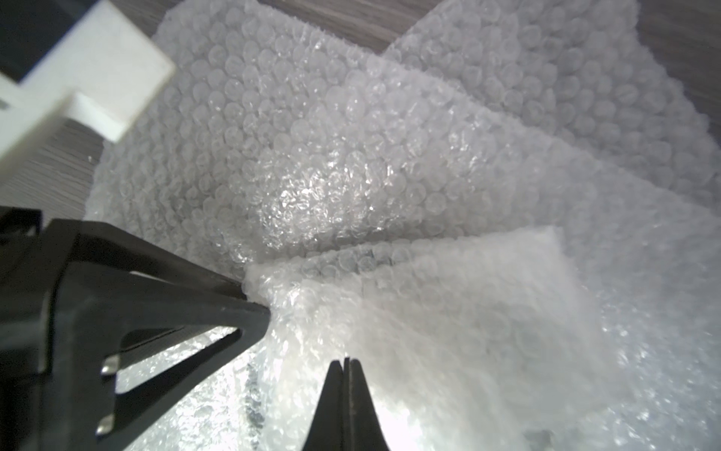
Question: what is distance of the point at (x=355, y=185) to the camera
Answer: 14cm

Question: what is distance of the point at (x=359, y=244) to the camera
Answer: 13cm

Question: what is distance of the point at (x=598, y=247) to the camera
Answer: 12cm

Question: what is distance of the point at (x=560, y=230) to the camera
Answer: 12cm

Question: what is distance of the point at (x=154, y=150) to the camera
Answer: 15cm

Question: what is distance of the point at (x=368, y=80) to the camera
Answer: 14cm

